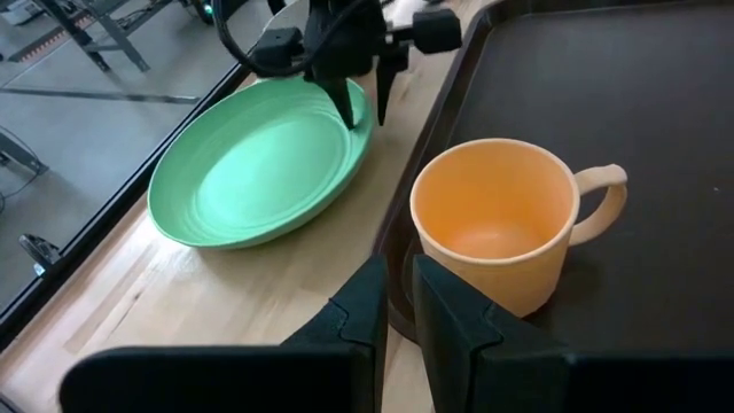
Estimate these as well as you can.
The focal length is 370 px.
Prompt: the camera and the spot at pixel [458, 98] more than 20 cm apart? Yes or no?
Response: yes

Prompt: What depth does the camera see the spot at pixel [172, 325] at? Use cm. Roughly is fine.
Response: about 32 cm

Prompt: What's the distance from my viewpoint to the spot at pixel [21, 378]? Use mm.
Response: about 328 mm

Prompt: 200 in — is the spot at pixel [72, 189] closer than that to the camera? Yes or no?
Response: yes

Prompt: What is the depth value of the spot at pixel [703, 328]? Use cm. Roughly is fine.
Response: about 21 cm

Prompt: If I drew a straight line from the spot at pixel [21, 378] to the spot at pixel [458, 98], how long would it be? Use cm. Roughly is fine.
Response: about 49 cm

